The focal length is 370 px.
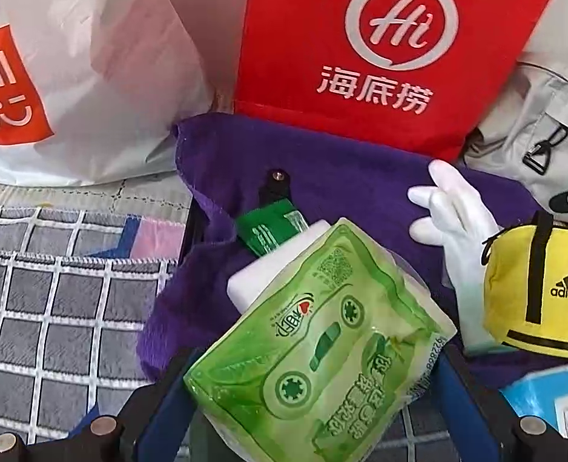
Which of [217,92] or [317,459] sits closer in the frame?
[317,459]

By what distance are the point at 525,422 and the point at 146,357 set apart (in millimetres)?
184

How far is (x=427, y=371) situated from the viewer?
0.330 feet

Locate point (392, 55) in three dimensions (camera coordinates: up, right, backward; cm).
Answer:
(13.8, 8.2, -25.9)

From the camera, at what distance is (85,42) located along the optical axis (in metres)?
0.161

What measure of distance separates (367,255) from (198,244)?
0.154 metres

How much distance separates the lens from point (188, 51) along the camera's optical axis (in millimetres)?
258

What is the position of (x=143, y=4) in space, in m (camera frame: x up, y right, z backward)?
(0.141, -0.090, -0.189)

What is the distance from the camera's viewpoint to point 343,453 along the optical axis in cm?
8.8

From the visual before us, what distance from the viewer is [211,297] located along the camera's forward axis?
0.244 meters

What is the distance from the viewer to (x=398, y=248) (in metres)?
0.307

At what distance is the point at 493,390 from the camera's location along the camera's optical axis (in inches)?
3.13

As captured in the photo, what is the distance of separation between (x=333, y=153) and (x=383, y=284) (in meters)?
0.234

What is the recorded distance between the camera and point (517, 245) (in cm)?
18.7

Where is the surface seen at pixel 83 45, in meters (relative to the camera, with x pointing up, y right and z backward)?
(0.100, -0.110, -0.162)

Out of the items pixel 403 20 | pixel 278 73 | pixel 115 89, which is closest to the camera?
pixel 115 89

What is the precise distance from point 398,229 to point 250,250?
0.133 metres

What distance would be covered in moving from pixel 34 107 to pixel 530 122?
0.435m

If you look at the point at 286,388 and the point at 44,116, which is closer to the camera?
the point at 286,388

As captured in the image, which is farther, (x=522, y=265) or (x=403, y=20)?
(x=403, y=20)

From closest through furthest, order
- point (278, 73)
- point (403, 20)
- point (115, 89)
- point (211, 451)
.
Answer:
1. point (211, 451)
2. point (115, 89)
3. point (403, 20)
4. point (278, 73)

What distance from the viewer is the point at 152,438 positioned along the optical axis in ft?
0.240

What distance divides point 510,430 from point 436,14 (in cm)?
26.9
